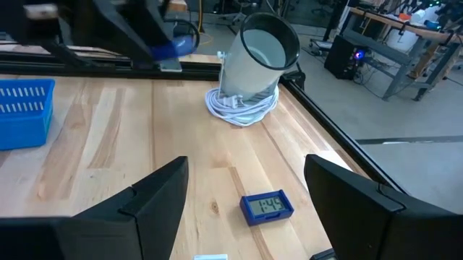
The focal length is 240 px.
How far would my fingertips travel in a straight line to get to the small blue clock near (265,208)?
8.4 inches.

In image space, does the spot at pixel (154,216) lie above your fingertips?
No.

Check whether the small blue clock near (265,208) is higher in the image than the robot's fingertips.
No.

